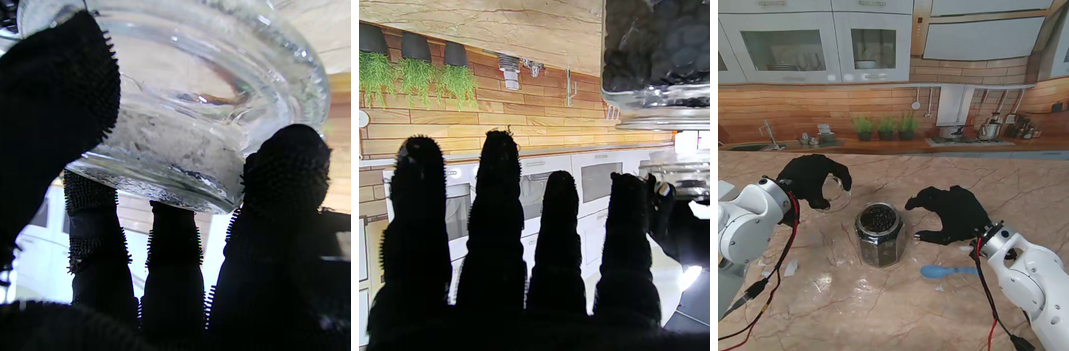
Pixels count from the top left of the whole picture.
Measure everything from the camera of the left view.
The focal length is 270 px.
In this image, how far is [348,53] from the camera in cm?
33.6

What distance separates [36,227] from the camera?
3.663 ft

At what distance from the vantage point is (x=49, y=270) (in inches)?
40.92

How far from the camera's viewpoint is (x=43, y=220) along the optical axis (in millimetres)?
1103

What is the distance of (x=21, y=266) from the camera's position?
1.122 metres
